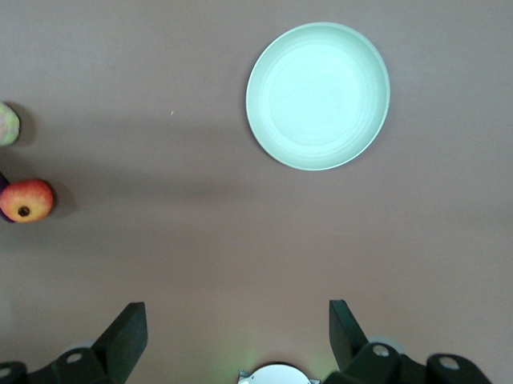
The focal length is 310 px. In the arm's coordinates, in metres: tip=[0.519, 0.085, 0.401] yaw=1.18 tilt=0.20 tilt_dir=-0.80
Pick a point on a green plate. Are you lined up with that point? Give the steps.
Green plate: pixel (318, 96)
Going straight down, the gripper lands at: (267, 161)
Gap right in the picture ≈ 0.083 m
Gap up in the picture ≈ 0.109 m
Picture right, in the arm's axes = (cos(yaw), sin(yaw)) = (cos(1.18), sin(1.18)) = (0.381, 0.925)
Picture up, in the arm's axes = (-sin(yaw), cos(yaw)) = (-0.925, 0.381)
Move = gap right × picture right + gap up × picture up = 0.083 × (0.381, 0.925) + 0.109 × (-0.925, 0.381) = (-0.069, 0.118) m
New position = tip + move = (0.519, 0.085) + (-0.069, 0.118) = (0.450, 0.203) m
Distance to move = √((-0.069)² + 0.118²) = 0.137 m
Lined up (within 0.02 m)? 0.137 ≥ 0.02, so no
